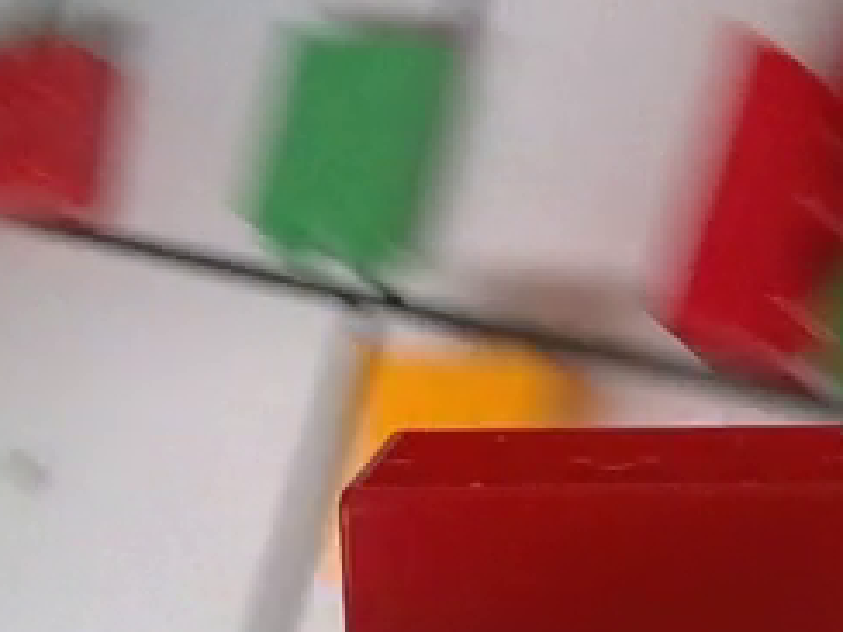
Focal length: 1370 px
If someone pokes the right side of the green brick at (x=357, y=139) from the camera's perspective, does it slide closer or farther with respect to the red lego at (x=616, y=626)?
[a] farther
[b] closer
Answer: [a]
Rotating the image by a half turn, which half holds the red lego at (x=616, y=626), left or right?
[a] left
[b] right
Answer: [a]
If depth is the z coordinate along the optical axis, pointing away from the lens, is the depth of the green brick at (x=357, y=139) lower than that of the red lego at (x=616, y=626)?
[a] yes
[b] no
Answer: [b]
If the arm drove the camera straight at either of the green brick at (x=357, y=139) or the red lego at (x=616, y=626) at the same speed, which would leave more time to stop before impact?
[a] the red lego
[b] the green brick
Answer: [b]
